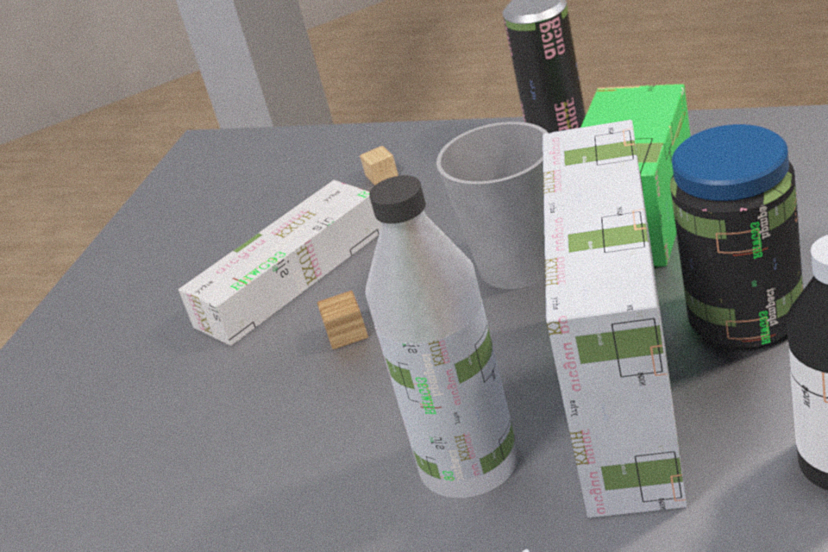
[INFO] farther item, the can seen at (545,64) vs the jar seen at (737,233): can
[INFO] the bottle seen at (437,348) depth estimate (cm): 76.8
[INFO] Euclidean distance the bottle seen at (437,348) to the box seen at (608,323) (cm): 10.8
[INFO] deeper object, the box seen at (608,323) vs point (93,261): point (93,261)
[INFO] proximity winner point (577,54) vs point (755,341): point (755,341)
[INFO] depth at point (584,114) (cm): 114.3
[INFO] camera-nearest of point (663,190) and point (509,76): point (663,190)
